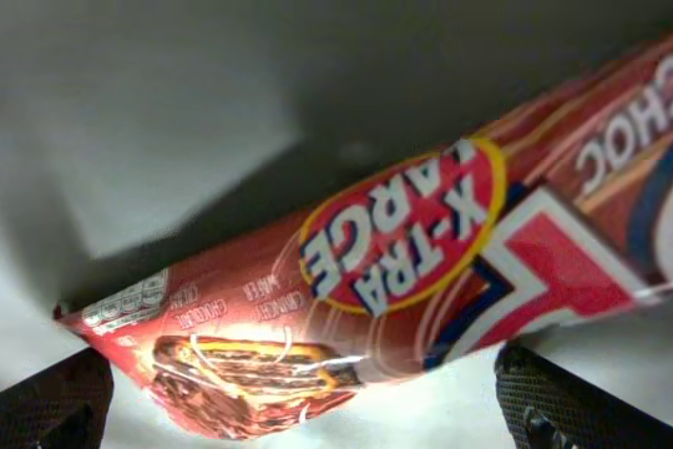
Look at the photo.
- Left/right offset of the glossy red snack pack at column 401, row 261 with respect to the end effector? Answer in a sentence.
- The left/right displacement of the glossy red snack pack at column 401, row 261 relative to the tool tip is 1.7 centimetres to the right.
- How far up or down in the gripper frame must the TCP shift to be aligned with the glossy red snack pack at column 401, row 261? Answer in a sentence.
- The vertical component of the glossy red snack pack at column 401, row 261's offset from the gripper axis, in the wrist image, is 3.7 centimetres up.
